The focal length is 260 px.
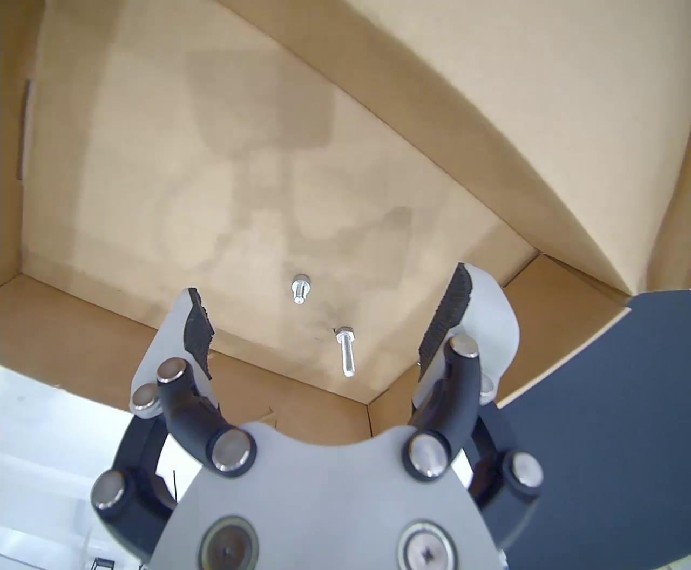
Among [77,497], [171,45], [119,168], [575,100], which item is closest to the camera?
[575,100]

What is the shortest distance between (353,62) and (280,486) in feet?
0.413

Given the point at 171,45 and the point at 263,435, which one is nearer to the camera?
the point at 263,435

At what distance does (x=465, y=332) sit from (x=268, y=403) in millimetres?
174

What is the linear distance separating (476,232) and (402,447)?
15.1 centimetres

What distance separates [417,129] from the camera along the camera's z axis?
11.3 cm

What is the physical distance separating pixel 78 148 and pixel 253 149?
0.093 meters

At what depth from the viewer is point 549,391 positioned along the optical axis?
349 mm

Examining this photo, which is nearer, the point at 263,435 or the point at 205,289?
the point at 263,435

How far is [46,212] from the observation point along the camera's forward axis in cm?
14.9

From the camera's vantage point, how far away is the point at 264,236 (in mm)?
164

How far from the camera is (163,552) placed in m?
0.042

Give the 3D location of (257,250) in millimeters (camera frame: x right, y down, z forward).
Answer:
(-47, -16, 168)

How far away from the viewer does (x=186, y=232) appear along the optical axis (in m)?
0.160

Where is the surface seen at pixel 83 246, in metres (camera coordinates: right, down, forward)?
(-0.157, -0.019, 0.162)

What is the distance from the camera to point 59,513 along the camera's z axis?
31.7cm

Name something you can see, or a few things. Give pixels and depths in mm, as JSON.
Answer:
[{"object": "long bolt", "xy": [346, 351], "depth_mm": 193}, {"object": "short bolt", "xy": [301, 287], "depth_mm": 177}]

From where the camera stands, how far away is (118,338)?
0.590ft
